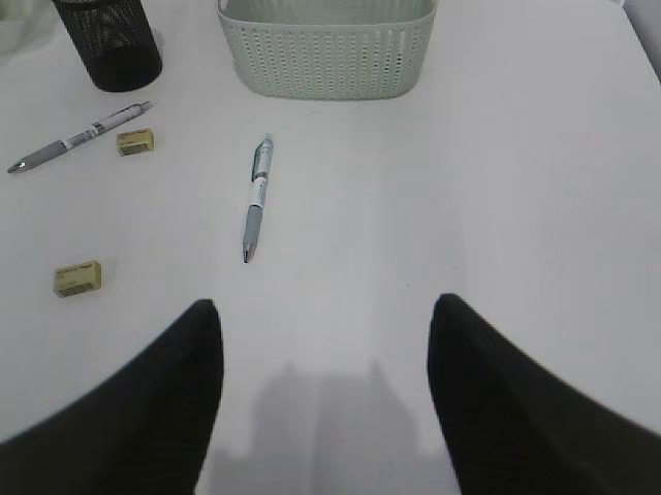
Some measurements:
so is the blue-grey pen left of the tool tip or what
Format: JSON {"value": true}
What's the remaining forward stroke to the blue-grey pen? Use m. Format: JSON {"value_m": 0.304}
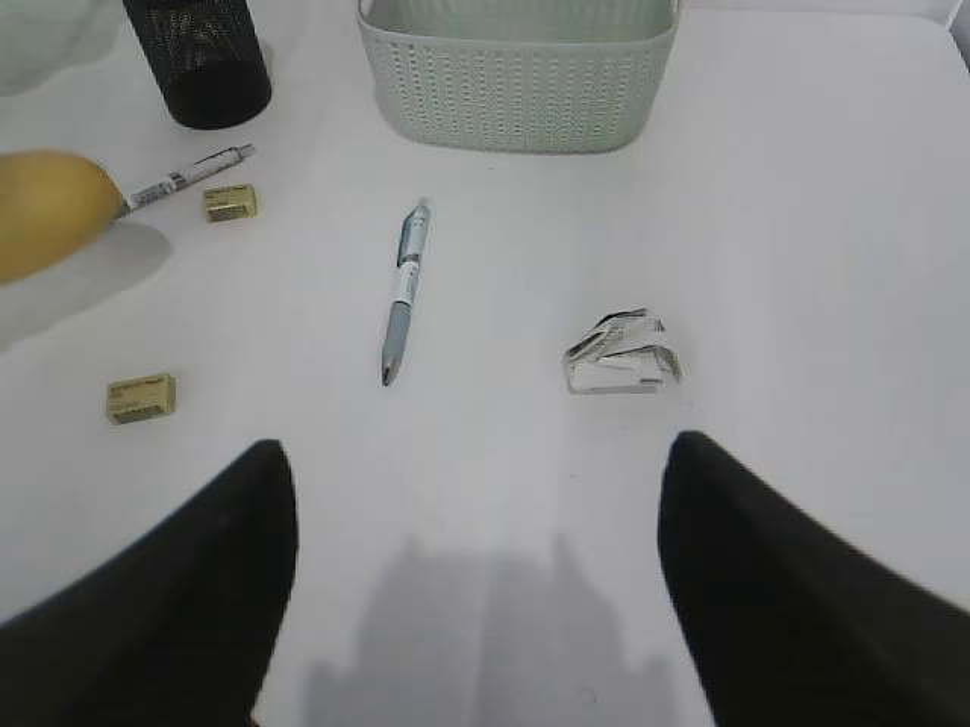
so is the grey-blue pen left of the tool tip or what
Format: JSON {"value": true}
What's the remaining forward stroke to the crumpled waste paper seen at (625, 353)? Use m. Format: JSON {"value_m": 0.262}
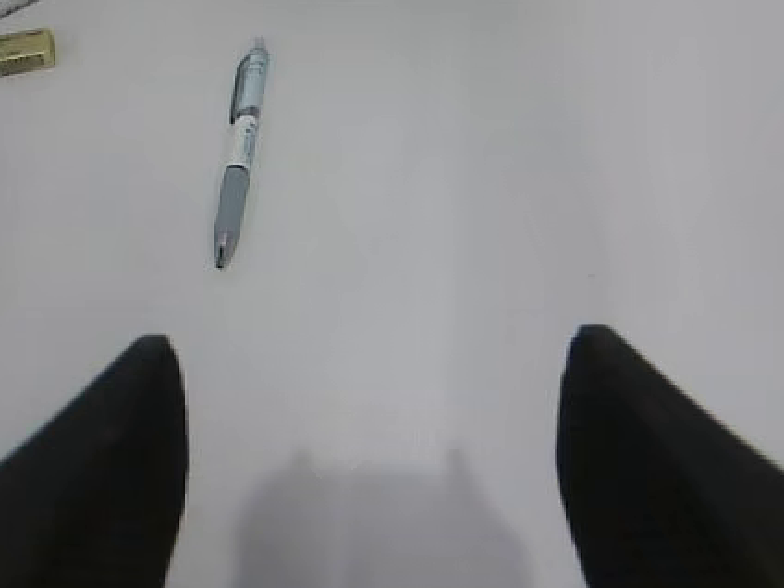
so is the blue-and-white pen left of the tool tip or what
Format: JSON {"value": true}
What's the remaining forward stroke to the blue-and-white pen? Use m. Format: JSON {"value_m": 0.304}
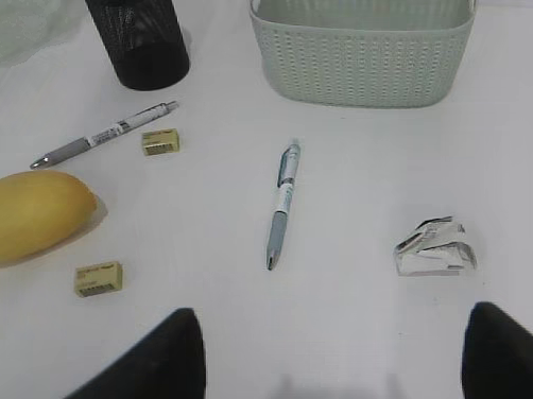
so is the basket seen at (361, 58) left of the tool tip or what
Format: JSON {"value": false}
What's the remaining forward stroke to the waste paper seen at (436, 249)? Use m. Format: JSON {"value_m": 0.260}
